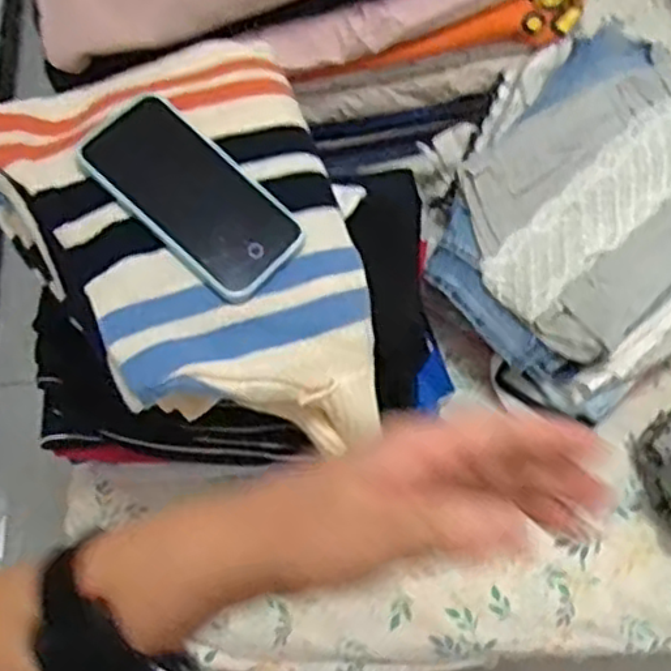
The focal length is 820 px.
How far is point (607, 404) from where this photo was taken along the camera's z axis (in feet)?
2.63

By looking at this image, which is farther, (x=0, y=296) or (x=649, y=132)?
(x=0, y=296)

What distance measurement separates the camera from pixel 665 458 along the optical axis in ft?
2.51

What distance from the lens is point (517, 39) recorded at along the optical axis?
2.808 ft

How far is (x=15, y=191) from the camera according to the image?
2.026ft

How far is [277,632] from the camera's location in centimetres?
84.4

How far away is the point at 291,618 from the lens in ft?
2.78

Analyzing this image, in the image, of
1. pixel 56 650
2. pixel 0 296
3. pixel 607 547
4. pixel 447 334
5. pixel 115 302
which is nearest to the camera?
pixel 56 650

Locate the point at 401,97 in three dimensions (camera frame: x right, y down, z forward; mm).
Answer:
(73, -254, 890)

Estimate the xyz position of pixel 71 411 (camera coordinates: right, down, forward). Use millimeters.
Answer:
(-253, 75, 805)

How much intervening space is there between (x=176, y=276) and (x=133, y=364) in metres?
0.07

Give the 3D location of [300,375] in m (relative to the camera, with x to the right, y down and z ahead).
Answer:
(-0.025, 0.031, 0.620)

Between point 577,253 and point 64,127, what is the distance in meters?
0.47

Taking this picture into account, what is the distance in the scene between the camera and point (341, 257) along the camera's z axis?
0.65 m

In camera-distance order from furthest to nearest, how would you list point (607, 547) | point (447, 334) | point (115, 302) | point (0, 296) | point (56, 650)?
1. point (0, 296)
2. point (447, 334)
3. point (607, 547)
4. point (115, 302)
5. point (56, 650)

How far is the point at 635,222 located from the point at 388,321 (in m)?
0.28

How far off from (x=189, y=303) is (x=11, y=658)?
0.31 meters

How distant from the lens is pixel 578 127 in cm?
84.6

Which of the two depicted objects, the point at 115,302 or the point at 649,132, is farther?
the point at 649,132

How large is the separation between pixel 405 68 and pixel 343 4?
4.10 inches

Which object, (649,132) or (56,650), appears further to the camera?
(649,132)

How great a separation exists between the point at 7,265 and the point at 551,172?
3.647 ft

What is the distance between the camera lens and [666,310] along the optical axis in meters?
0.79
